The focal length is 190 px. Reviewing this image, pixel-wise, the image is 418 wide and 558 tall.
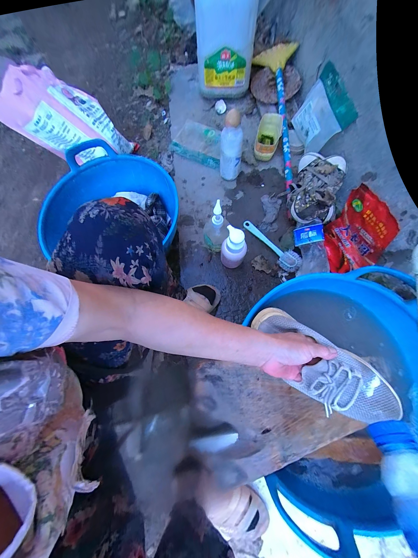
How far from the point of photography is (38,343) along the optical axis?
5.97 inches

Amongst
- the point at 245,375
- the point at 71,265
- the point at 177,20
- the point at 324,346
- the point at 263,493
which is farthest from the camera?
the point at 177,20

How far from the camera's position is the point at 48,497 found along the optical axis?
14.2 centimetres

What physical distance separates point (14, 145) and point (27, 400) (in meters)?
1.231

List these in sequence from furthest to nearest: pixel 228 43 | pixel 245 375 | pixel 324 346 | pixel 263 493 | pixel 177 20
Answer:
pixel 177 20 → pixel 228 43 → pixel 263 493 → pixel 245 375 → pixel 324 346

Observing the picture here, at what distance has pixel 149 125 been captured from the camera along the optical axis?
0.805m

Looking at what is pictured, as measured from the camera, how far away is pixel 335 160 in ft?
1.771

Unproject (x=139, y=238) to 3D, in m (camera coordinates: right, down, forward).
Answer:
(-0.088, -0.051, 0.238)

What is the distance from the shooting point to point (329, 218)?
56.4 cm

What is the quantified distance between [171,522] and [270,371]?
0.313m

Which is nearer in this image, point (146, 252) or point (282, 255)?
point (146, 252)

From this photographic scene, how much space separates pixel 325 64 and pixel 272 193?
0.406m

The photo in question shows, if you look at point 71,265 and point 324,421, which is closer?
point 71,265

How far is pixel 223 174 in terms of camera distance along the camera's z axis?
63.9cm

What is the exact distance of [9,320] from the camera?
0.422ft

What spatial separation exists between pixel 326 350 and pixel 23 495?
13.04 inches

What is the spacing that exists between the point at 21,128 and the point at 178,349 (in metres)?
0.856

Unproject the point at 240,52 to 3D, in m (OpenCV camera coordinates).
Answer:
(0.108, -0.783, 0.656)

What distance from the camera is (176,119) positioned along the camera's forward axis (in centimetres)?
76.3

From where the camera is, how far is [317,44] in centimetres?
62.0

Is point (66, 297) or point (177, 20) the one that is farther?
point (177, 20)

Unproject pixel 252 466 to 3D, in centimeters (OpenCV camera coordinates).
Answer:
(6.5, 27.8, 28.2)

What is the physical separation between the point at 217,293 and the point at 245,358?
29.1cm
